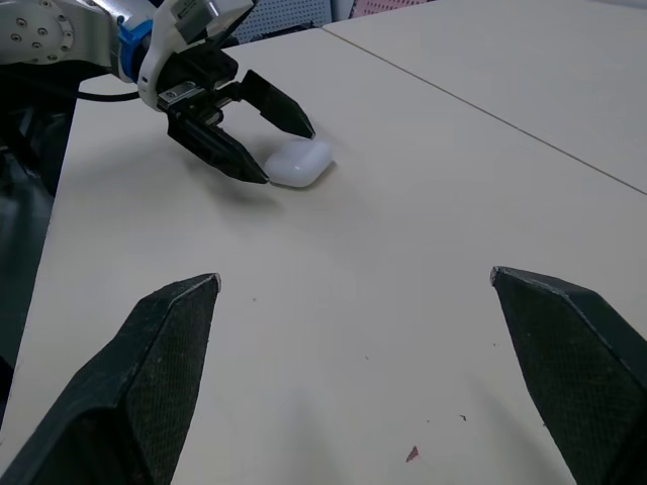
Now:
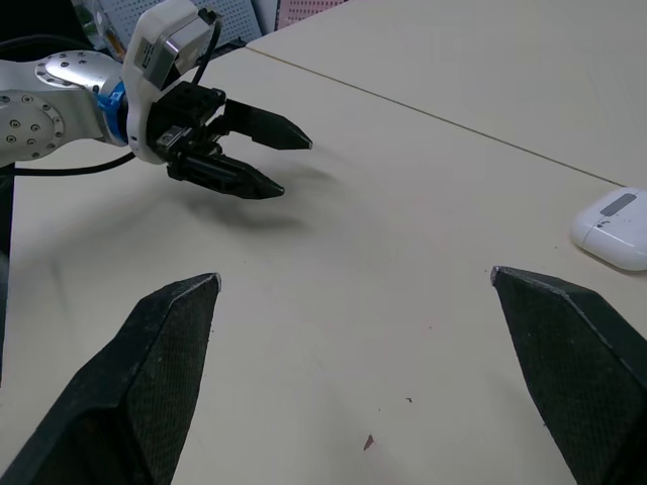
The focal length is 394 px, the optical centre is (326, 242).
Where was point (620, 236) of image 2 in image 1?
out of view
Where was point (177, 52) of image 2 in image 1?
moved
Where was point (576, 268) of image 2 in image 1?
out of view
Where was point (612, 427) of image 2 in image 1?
on the gripper
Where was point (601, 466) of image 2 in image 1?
on the gripper
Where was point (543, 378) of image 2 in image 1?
on the gripper
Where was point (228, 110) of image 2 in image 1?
moved
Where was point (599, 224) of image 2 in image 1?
out of view
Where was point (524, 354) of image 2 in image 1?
on the gripper
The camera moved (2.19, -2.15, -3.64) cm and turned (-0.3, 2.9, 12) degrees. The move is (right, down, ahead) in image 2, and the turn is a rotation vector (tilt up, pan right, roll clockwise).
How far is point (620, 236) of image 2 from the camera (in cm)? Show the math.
Match in image 1: out of view, so can't triangulate
Depth by eye ≈ 19.7 cm
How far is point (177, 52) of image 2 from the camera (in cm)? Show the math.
Match in image 1: it moved, so can't triangulate
Depth by eye ≈ 22.8 cm
